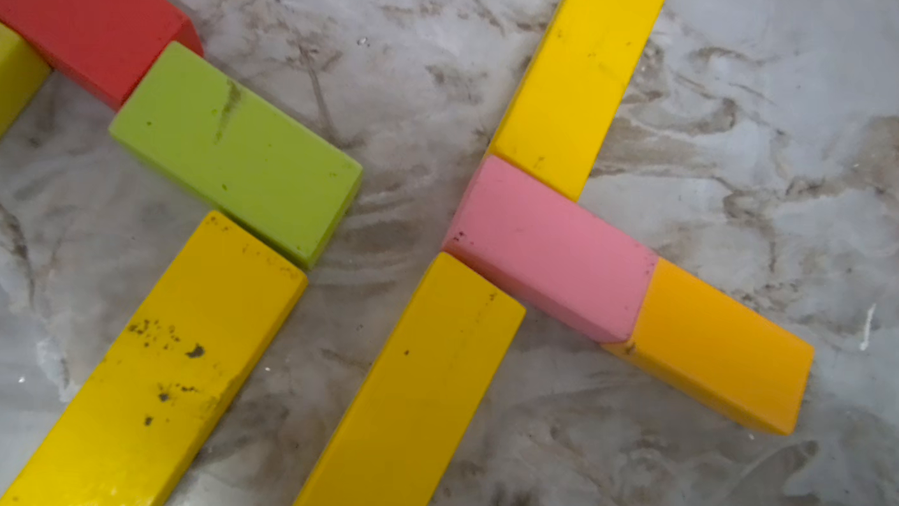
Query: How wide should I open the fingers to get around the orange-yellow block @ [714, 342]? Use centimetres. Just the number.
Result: 3.1
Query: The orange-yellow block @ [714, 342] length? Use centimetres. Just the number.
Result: 5.9
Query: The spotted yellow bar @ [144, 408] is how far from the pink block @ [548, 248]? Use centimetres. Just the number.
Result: 11.5
